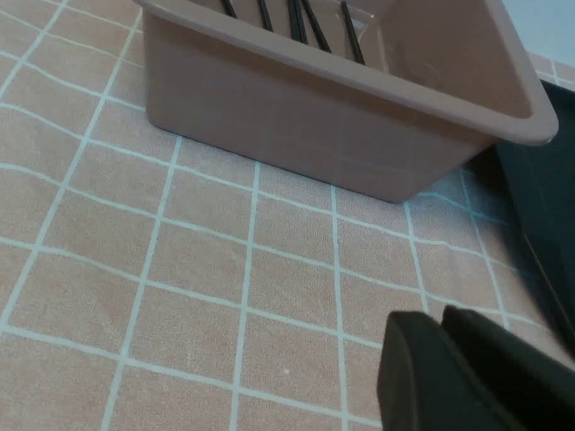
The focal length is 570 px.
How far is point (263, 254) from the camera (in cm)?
28.2
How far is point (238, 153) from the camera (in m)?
0.320
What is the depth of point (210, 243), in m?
0.276
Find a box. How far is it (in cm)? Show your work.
Location: (312, 135)
Endpoints: (145, 90), (543, 90)
Apparent span = 543 - 145 = 398 px
True span ~ 20.1 cm
Depth = focal length * true span / apparent span = 570 * 20.1 / 398 = 28.8 cm
